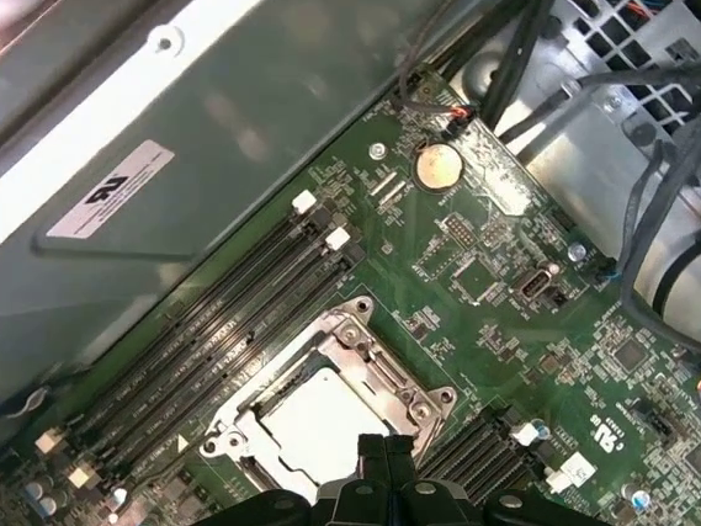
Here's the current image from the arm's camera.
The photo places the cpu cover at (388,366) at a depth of 21.4cm.
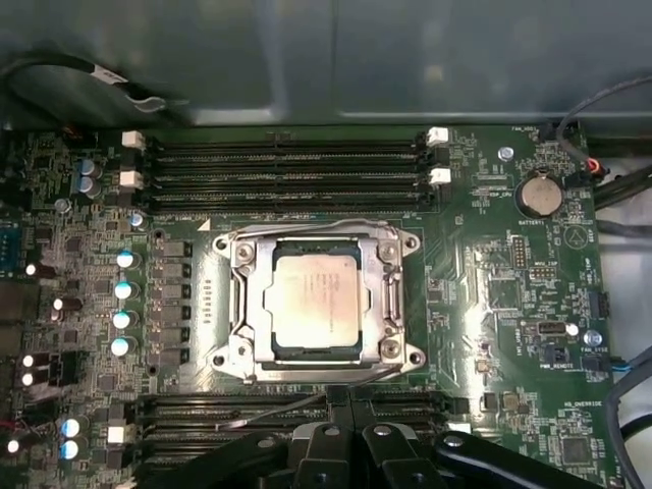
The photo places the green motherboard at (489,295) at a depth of 19.9cm.
